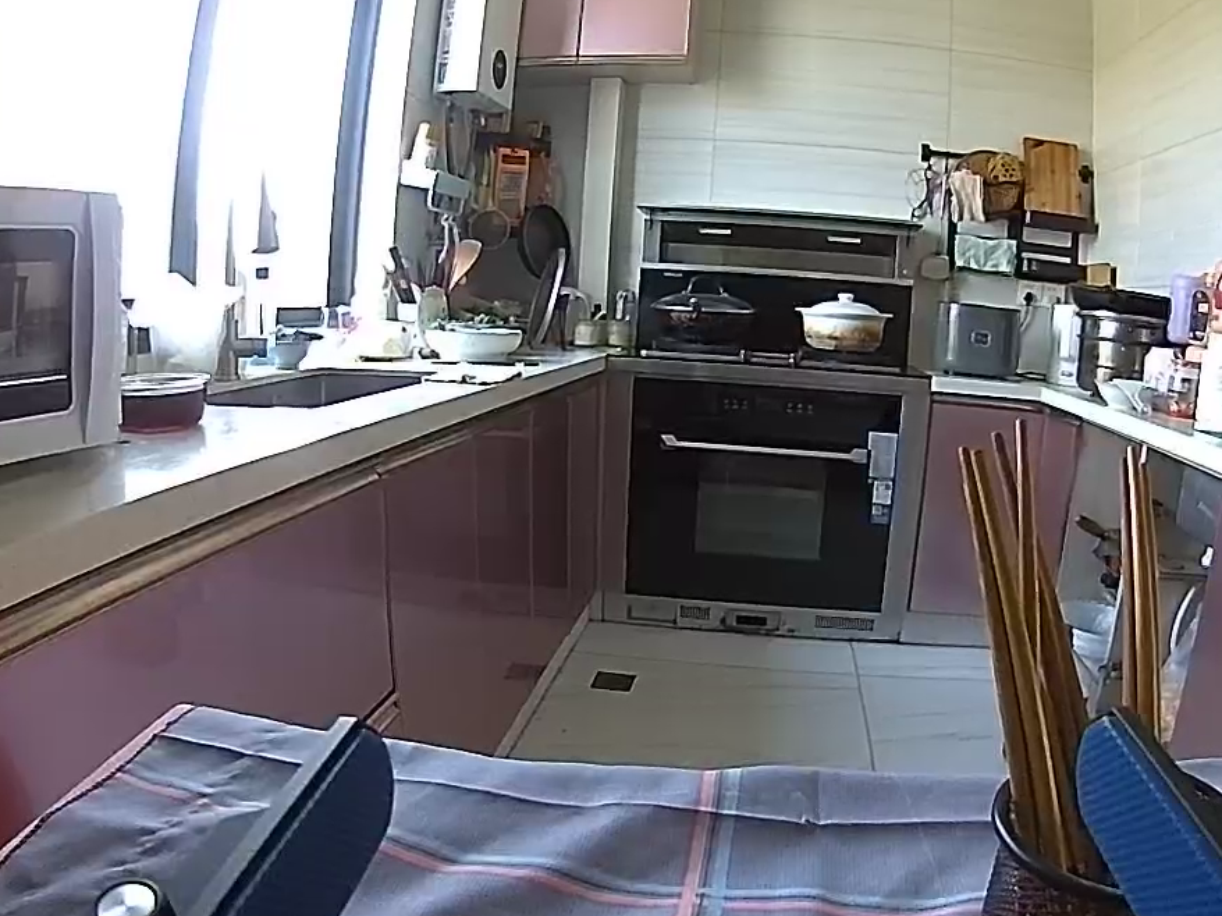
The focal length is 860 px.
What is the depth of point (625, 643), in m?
2.364
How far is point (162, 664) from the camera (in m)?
0.572
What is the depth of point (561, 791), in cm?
39.2
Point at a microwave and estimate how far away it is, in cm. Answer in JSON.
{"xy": [42, 386], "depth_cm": 57.7}
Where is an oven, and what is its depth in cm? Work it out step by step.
Position in the image: (768, 492)
Edge pixels: (625, 489), (917, 511)
Apparent size = √((917 - 625)² + (511 - 489)²) = 293 px
True size ≈ 82.4 cm
Distance from the camera = focal length × true size / apparent size = 860 × 82.4 / 293 = 241.9 cm
